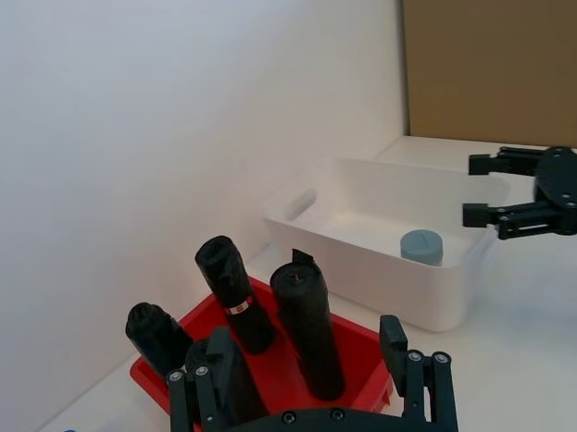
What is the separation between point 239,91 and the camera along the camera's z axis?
0.545 metres

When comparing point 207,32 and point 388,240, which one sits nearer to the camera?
point 207,32

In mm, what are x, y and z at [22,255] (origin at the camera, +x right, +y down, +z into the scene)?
(-283, 42, 386)

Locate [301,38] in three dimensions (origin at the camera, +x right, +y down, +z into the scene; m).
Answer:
(0.022, -0.301, 0.612)

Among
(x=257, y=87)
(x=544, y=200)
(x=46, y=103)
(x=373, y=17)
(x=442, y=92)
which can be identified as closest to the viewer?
(x=544, y=200)

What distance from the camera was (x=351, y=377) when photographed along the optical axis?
1.285 feet

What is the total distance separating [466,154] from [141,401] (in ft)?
2.411

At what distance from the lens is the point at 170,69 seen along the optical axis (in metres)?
0.464

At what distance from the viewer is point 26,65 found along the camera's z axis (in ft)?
1.180

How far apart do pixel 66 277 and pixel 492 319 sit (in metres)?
0.500

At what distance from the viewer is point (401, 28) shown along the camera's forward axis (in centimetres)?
82.5

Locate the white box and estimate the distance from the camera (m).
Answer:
(363, 265), 0.422 m

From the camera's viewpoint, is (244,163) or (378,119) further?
(378,119)

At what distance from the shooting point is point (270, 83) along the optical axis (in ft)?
1.925

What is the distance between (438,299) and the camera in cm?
38.0

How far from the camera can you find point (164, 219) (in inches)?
19.60

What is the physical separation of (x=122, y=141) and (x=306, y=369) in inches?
13.18

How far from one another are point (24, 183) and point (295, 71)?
0.432 m
